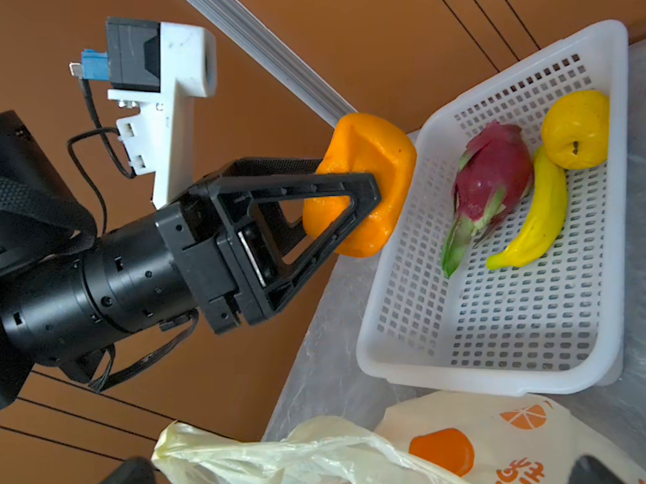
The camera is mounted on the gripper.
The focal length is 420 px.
Operator: Would panning the wrist camera slightly right bring the basket seen at (487, 378) nearer the image centre?
Robot: Yes
Operator: Which way, right or left, should you tell someone standing behind the camera and facing the same way to turn so the bag seen at (520, 474) is straight ahead?
Robot: Right
